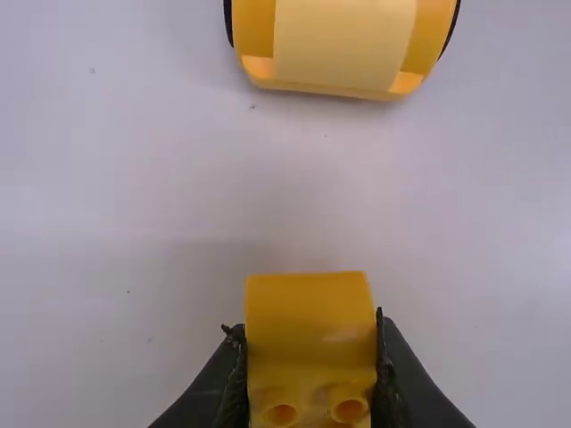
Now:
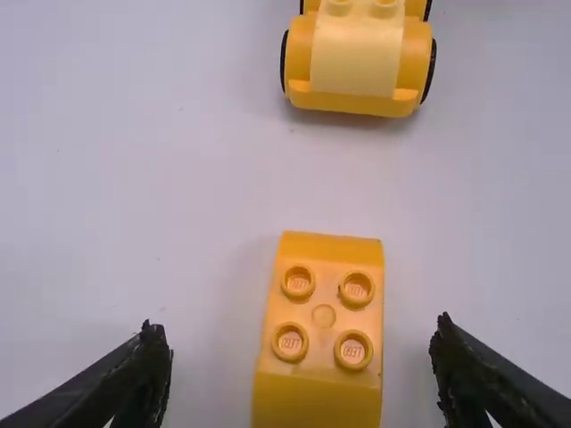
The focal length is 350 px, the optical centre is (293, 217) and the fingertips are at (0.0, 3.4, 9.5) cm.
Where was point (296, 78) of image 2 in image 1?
[252, 54]
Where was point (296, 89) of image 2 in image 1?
[253, 73]
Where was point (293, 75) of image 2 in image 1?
[247, 51]
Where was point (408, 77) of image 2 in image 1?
[417, 55]
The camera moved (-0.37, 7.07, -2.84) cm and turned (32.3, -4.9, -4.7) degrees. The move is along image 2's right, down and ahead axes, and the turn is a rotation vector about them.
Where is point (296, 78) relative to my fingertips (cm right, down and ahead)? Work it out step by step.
Same point in image 1: (252, 54)
Lens distortion: small
Corrected for the turn = (252, 54) rotated by (-32.3, 4.9, 4.7) degrees = (290, 261)
Parallax in y = 261 - 78 = 183 px
Pixels from centre = 261 - 217 = 44 px
Depth = (focal length * move down - pixels from centre * move ahead) / parallax = (350 * 7.07 - 44 * (-2.84)) / 183 = (2474.5 - (-124.96)) / 183 = 2599.46 / 183 = 14.2 cm
Right of the camera = (x - centre x) * depth / focal length = (296 - 293) * 14.2 / 350 = 0.1 cm
Down from the camera = (y - centre y) * depth / focal length = (78 - 217) * 14.2 / 350 = -5.6 cm
Offset = (right, down, depth) - fingertips = (0.1, -5.6, 14.2) - (0.0, 3.4, 9.5) = (0.1, -9.0, 4.7) cm
Between the fingers? no
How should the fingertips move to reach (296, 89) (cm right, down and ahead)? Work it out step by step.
Same point in image 1: (253, 73)
Lens distortion: small
Corrected for the turn = (253, 73) rotated by (-32.3, 4.9, 4.7) degrees = (289, 277)
Parallax in y = 277 - 89 = 188 px
Pixels from centre = 277 - 217 = 60 px
Depth = (focal length * move down - pixels from centre * move ahead) / parallax = (350 * 7.07 - 60 * (-2.84)) / 188 = (2474.5 - (-170.4)) / 188 = 2644.9 / 188 = 14.1 cm
Right of the camera = (x - centre x) * depth / focal length = (296 - 293) * 14.1 / 350 = 0.1 cm
Down from the camera = (y - centre y) * depth / focal length = (89 - 217) * 14.1 / 350 = -5.2 cm
Offset = (right, down, depth) - fingertips = (0.1, -5.2, 14.1) - (0.0, 3.4, 9.5) = (0.1, -8.6, 4.6) cm
Between the fingers? no
